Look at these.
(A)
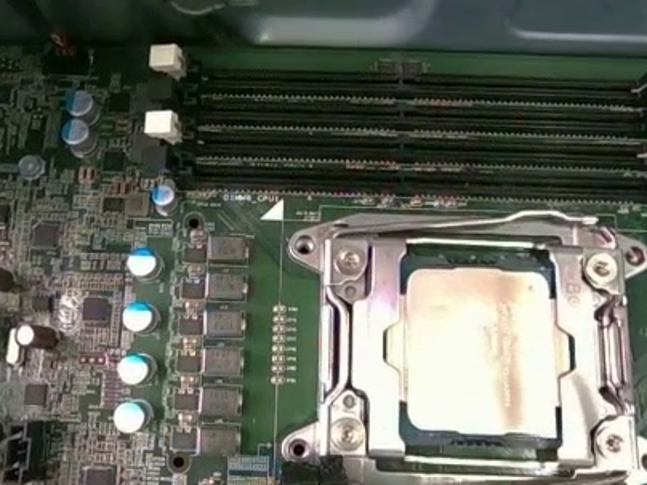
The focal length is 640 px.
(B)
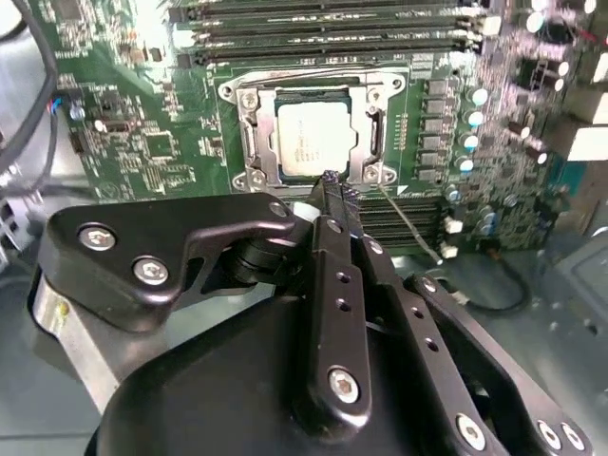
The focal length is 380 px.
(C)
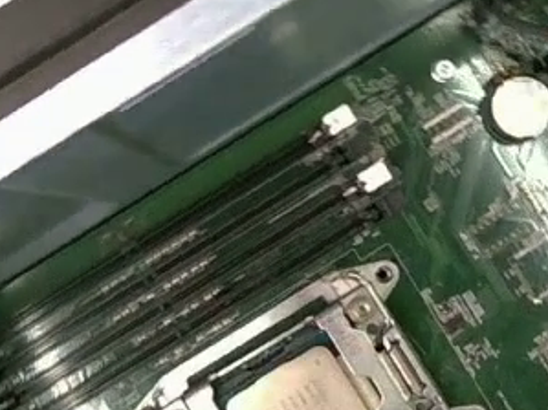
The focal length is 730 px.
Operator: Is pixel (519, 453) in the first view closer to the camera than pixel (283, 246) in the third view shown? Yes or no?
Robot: Yes
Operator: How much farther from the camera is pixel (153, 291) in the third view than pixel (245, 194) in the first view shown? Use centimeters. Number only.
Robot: 5.3
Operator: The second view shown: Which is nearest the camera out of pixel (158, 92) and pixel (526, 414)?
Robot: pixel (526, 414)
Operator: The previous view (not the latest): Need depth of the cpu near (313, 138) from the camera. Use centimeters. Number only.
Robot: 21.5
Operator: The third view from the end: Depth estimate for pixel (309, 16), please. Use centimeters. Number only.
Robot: 18.9
